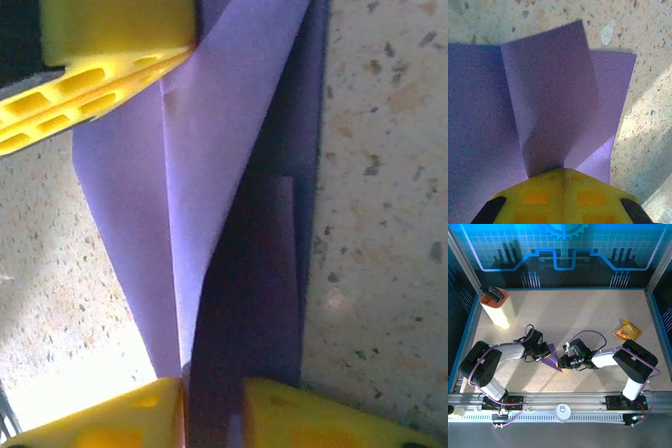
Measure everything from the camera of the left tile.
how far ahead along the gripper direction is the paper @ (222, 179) 0.8 in forward.
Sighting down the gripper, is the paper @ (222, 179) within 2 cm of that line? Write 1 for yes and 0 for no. 0
